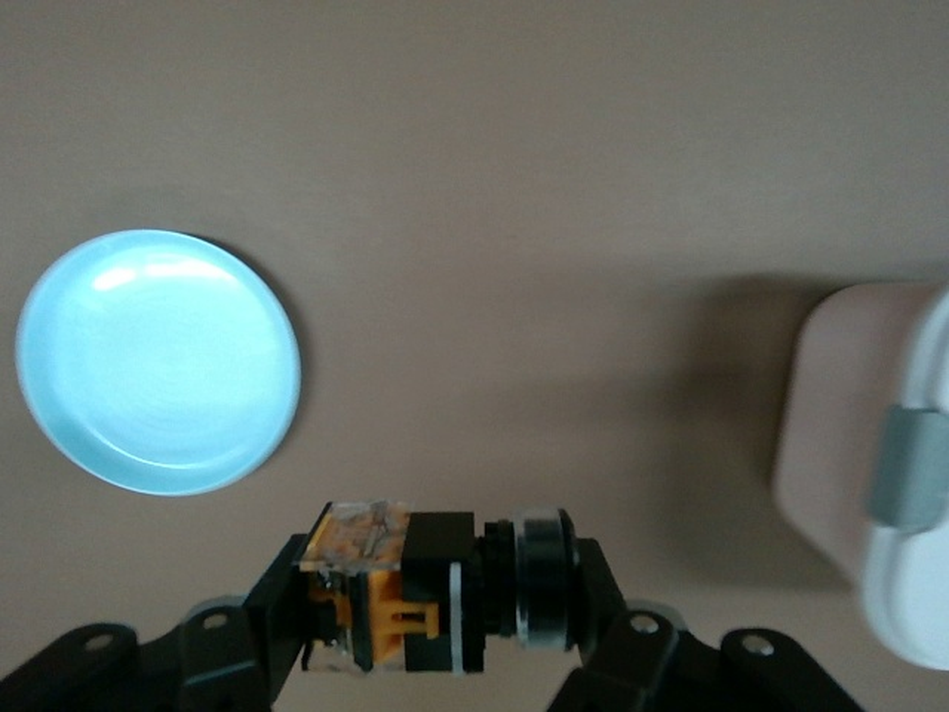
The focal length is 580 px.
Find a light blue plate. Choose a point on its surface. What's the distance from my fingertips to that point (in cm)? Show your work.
Where the fingertips would meet: at (443, 579), depth ≈ 16.4 cm
Light blue plate: at (159, 356), depth ≈ 40.2 cm
Forward = object depth − fingertip depth = 40.2 − 16.4 = 23.8 cm
Right of the fingertips ≈ -21.5 cm
Down from the fingertips ≈ -6.6 cm
Straight-line distance = √(forward² + right² + down²) = √(23.8² + (-21.5)² + (-6.6)²) = 32.7 cm
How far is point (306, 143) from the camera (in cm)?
39.0
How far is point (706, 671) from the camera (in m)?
0.10
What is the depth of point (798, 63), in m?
0.40
